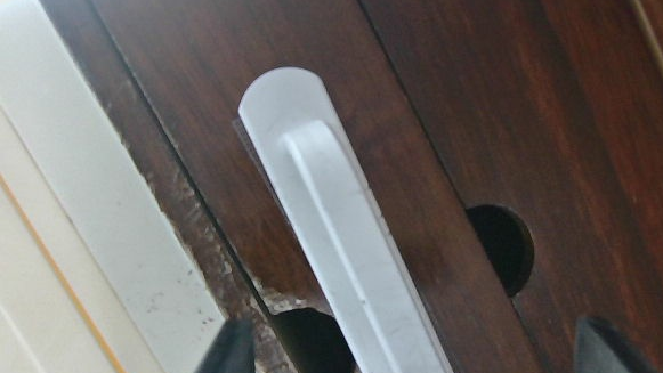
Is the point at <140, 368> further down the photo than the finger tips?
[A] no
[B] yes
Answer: [B]
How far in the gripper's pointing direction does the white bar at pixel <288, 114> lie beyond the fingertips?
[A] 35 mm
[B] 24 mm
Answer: [B]
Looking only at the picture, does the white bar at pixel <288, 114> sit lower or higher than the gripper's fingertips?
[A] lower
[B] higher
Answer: [B]
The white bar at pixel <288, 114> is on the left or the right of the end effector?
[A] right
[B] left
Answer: [B]
